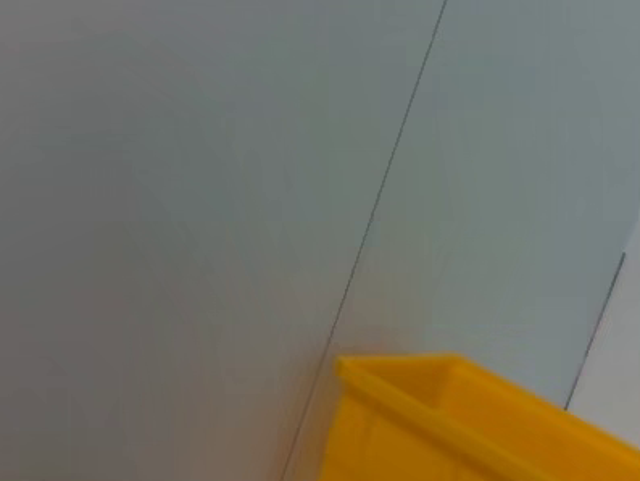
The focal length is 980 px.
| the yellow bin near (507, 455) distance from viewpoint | 52.4 centimetres. |
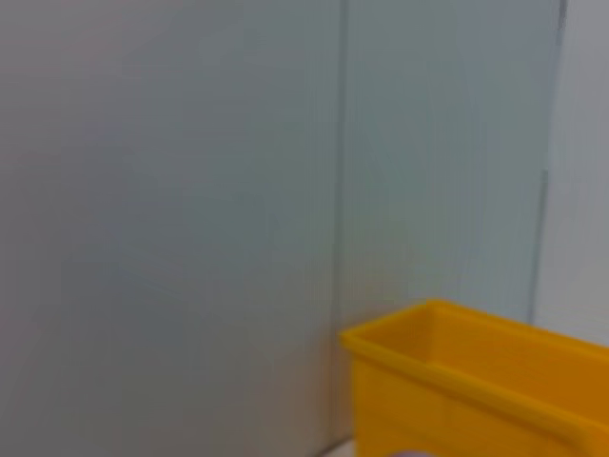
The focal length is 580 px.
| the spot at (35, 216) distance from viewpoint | 30.5 centimetres. |
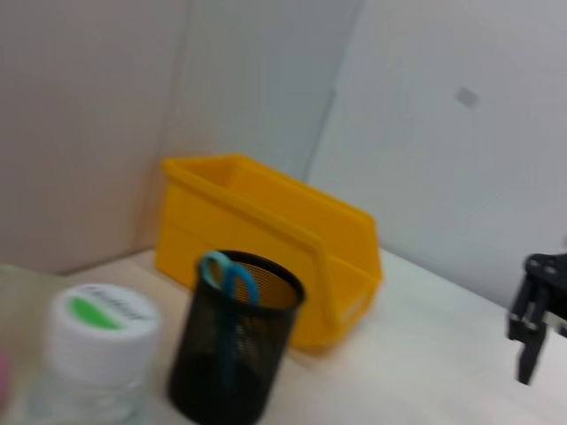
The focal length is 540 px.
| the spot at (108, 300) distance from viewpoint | 16.9 centimetres. |
